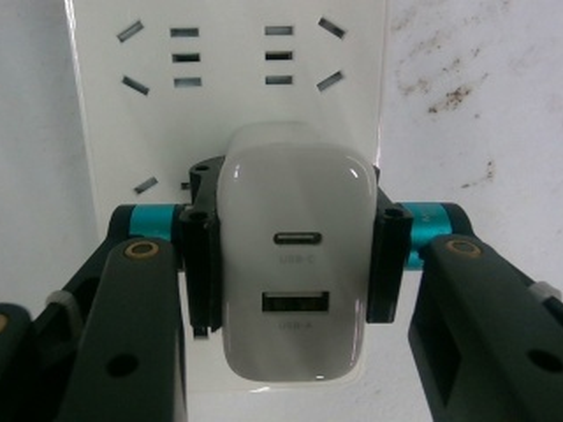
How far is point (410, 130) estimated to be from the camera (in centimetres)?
14.5

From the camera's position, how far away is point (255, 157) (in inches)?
3.11

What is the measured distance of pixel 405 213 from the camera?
86mm

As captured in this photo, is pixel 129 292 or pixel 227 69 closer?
pixel 129 292

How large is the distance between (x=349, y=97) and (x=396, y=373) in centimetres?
13.0

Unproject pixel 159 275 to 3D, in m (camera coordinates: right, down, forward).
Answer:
(-0.022, 0.011, 0.066)

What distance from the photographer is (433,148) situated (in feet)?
0.486

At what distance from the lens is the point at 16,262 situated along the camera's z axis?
0.143 m

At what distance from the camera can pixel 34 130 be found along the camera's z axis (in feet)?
0.424

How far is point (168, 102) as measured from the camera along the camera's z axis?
0.343ft

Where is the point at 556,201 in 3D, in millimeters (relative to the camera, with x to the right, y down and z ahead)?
(109, -4, 161)

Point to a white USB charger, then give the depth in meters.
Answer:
(291,255), 0.084 meters

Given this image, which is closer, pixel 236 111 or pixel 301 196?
pixel 301 196

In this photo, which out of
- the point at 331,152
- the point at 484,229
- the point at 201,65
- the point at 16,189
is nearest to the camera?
the point at 331,152

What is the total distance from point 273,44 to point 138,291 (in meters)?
0.075

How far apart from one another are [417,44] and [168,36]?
86 millimetres

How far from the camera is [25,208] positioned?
0.449ft

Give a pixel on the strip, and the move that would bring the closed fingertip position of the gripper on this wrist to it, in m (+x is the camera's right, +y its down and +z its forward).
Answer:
[229,106], offset (-0.014, -0.036, -0.006)

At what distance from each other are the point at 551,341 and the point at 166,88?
99 millimetres
